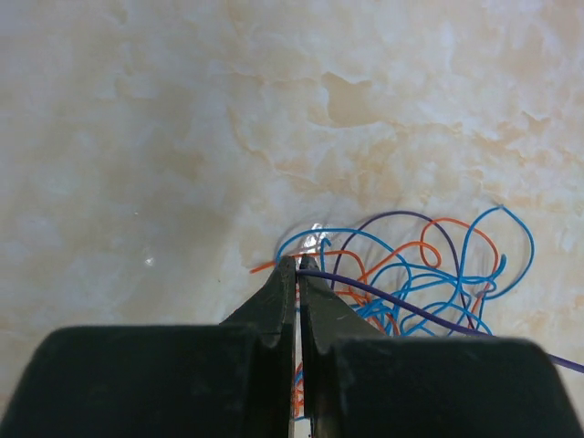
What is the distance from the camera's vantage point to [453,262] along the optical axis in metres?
0.243

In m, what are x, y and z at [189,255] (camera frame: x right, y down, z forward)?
(-0.056, 0.019, 0.186)

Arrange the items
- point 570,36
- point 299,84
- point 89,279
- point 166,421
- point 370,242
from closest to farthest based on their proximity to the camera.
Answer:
point 166,421 < point 89,279 < point 299,84 < point 370,242 < point 570,36

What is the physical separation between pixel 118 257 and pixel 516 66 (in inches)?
10.84

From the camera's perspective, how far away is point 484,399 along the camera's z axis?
0.030 meters

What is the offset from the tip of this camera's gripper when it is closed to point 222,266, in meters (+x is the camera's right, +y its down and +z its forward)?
(-0.041, 0.006, 0.043)

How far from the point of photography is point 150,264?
0.180 m

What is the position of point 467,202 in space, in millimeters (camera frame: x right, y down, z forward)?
(116, -12, 241)

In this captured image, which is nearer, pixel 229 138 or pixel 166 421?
pixel 166 421

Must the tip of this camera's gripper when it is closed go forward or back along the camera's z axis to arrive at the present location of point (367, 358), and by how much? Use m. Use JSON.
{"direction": "back", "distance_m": 0.117}

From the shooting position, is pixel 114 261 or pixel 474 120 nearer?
pixel 114 261

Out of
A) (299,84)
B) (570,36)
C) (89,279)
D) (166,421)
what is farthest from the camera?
(570,36)

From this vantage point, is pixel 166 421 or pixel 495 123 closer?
pixel 166 421

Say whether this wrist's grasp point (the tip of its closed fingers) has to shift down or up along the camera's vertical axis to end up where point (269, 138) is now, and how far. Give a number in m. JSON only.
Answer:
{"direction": "up", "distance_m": 0.063}

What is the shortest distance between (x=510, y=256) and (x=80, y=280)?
10.90 inches

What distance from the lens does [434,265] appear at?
0.783 feet

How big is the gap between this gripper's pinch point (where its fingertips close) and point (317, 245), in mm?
61

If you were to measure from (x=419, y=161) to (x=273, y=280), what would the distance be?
0.150 metres

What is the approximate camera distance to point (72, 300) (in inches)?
6.73

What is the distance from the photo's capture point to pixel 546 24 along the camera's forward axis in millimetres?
243

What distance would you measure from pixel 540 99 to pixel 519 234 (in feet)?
0.319

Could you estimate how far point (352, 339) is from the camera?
0.034 meters

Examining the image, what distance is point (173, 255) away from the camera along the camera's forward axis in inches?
7.22

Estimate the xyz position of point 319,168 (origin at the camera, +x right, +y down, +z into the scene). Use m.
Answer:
(0.013, -0.029, 0.203)

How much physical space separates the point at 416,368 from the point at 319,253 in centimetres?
17.9

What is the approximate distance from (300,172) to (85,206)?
0.358 ft

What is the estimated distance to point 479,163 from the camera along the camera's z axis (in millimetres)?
239
